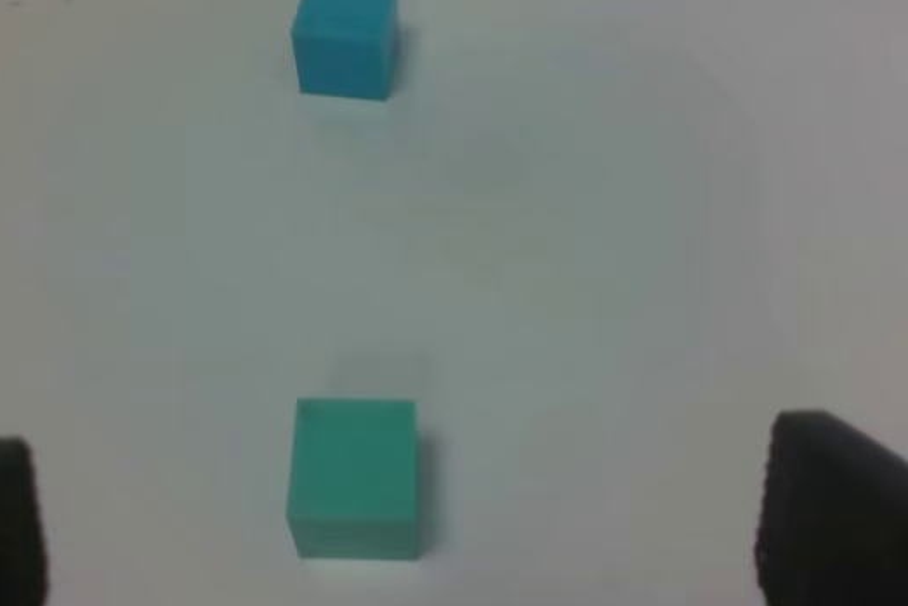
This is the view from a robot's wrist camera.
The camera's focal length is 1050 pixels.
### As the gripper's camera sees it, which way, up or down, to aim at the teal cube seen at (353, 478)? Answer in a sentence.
I'd say down.

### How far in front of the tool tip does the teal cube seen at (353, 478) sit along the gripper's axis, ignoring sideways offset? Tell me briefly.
About 159 mm along the axis.

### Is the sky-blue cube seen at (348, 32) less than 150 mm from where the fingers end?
No

